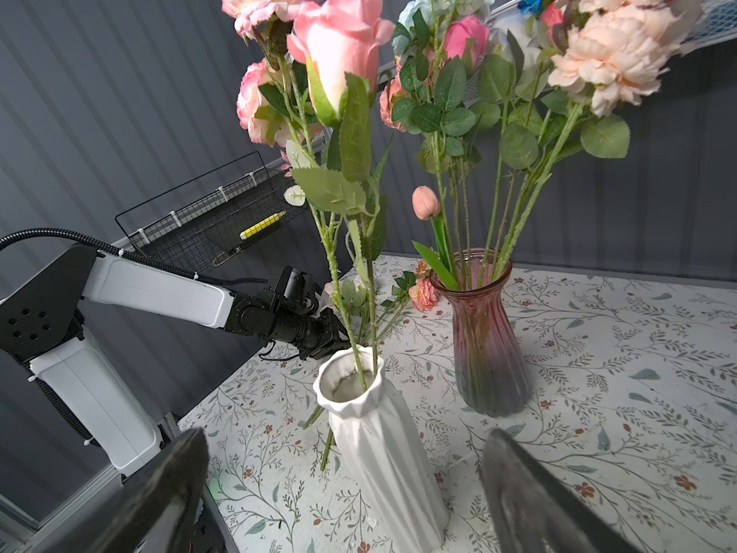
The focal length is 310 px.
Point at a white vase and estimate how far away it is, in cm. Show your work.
Location: (371, 419)
Edge pixels: (348, 467), (418, 436)
Apparent size = sqrt((418 - 348)^2 + (467 - 436)^2) = 77 px
Real size: about 7.2 cm
Distance from the camera = focal length * real size / apparent size = 310 * 7.2 / 77 = 29.0 cm
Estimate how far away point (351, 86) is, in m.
0.163
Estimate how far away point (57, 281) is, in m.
0.344
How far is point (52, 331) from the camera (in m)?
0.344
